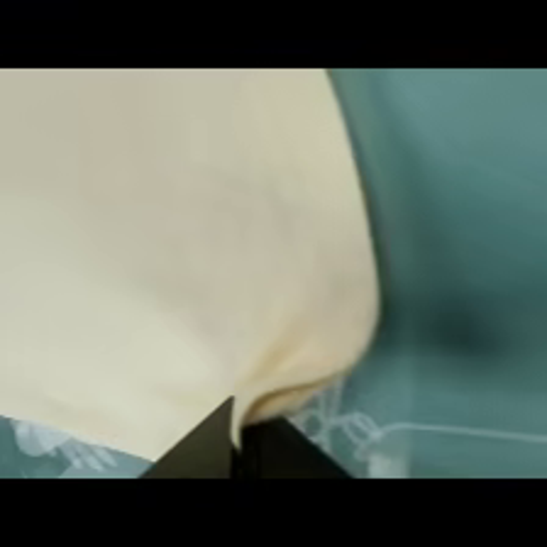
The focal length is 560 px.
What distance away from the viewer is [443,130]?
0.126 meters

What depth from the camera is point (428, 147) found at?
0.129m

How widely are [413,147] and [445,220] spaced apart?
2.0cm

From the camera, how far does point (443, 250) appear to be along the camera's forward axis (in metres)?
0.142

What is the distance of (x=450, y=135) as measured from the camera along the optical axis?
0.125m

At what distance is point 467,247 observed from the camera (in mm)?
138

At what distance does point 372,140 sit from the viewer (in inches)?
5.32

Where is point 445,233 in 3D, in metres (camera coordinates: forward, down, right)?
(0.139, -0.018, 0.052)

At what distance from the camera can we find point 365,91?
0.129 meters

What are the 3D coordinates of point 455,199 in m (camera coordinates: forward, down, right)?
(0.133, -0.025, 0.052)

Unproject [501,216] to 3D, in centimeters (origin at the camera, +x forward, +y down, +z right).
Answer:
(13.0, -2.0, 6.1)

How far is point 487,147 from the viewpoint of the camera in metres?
0.123

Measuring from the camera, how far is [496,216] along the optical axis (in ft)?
0.427
